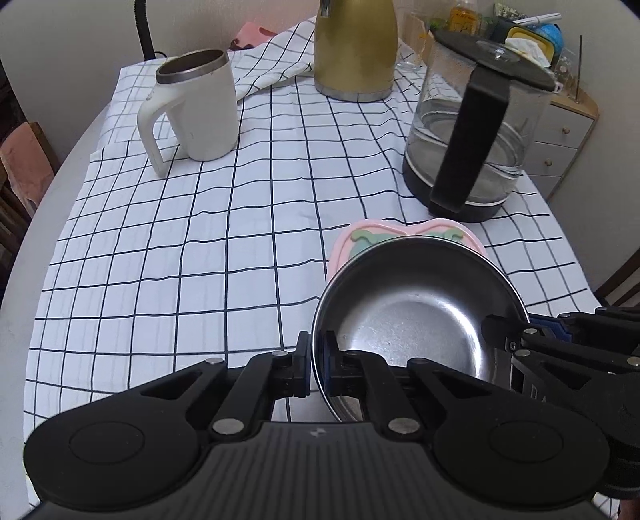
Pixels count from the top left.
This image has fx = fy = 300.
- Along the viewing direction, how far away is the spot at (449,163)?
- around 19.8 cm
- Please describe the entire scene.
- A black gripper reaches over a table covered with a white cloth patterned with dark grid lines, and its jaws are at the near edge of a shiny metal bowl resting partly over a pink mat. Beyond the bowl are a white mug, a gold-coloured container and a clear pitcher with a black lid and handle. A small white set of drawers with assorted items on top stands in the background near a pale wall.
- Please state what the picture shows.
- The picture shows a black gripper at the edge of a metal bowl on a cloth-covered table that also holds a mug, a gold-coloured container and a clear pitcher.
- which one is more distant the checked cloth at (200,248) or the spot at (548,156)
- the spot at (548,156)
- How far does the camera sit from the white mug at (195,109)?
- around 28.9 cm
- Distance of the checked cloth at (200,248) relative to the white mug at (195,109)?
- around 16.3 cm
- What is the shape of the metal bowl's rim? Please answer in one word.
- Round
